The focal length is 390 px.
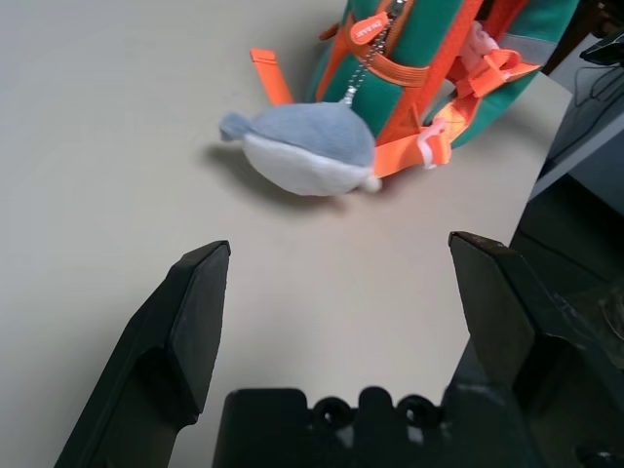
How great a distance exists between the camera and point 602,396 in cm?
6.4

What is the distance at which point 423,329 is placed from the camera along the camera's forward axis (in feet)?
0.890

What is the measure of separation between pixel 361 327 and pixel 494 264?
0.166 metres

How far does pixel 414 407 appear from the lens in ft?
0.212

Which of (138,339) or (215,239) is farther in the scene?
(215,239)

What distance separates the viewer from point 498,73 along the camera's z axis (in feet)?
0.919

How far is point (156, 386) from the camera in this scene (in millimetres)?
79

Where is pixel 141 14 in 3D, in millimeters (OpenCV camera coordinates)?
(-153, -198, 336)

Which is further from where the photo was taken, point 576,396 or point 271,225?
point 271,225

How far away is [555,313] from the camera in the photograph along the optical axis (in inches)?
3.06

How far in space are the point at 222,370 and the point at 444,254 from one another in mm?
207

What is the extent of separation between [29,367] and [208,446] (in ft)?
0.288

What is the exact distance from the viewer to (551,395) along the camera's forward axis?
0.076 metres

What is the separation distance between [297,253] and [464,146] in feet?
0.921

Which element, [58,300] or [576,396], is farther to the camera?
[58,300]

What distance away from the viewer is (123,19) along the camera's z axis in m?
0.322

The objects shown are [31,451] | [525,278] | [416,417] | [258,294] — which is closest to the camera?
[416,417]

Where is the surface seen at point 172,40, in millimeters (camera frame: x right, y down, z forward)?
(-125, -173, 334)

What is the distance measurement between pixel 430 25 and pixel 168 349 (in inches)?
10.00

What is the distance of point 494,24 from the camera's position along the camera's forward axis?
282 mm

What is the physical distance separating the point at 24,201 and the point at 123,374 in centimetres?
19.1

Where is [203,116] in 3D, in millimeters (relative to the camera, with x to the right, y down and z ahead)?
(-87, -95, 298)

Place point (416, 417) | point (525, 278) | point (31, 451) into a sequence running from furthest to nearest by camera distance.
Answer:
point (31, 451), point (525, 278), point (416, 417)
